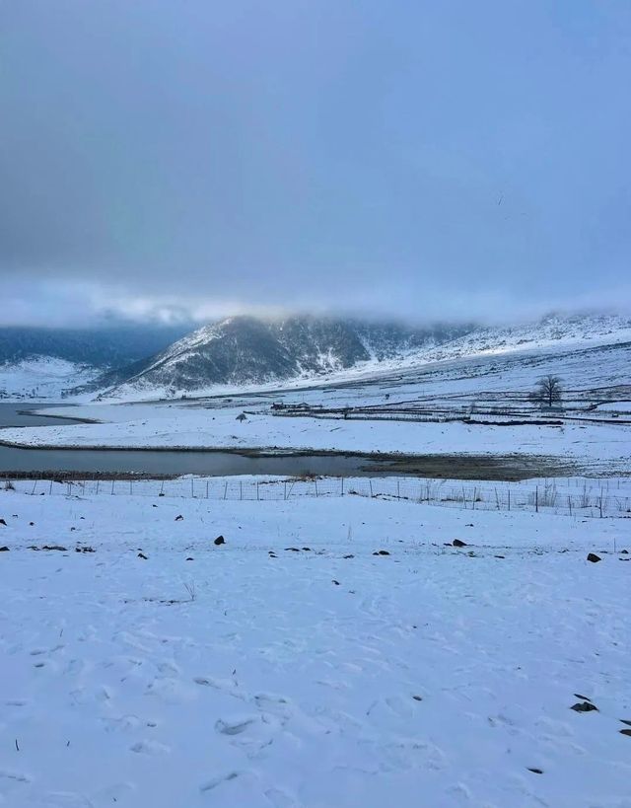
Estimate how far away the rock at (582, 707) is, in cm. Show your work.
Endpoints: (570, 708), (595, 706)
Actual size ≈ 35.1 cm
Size in the image = √((595 - 570)² + (708 - 706)²) = 25 px
Focal length ≈ 490 px
Distance from the camera = focal length × actual size / size in the image = 490 × 35.1 / 25 = 688.0 cm
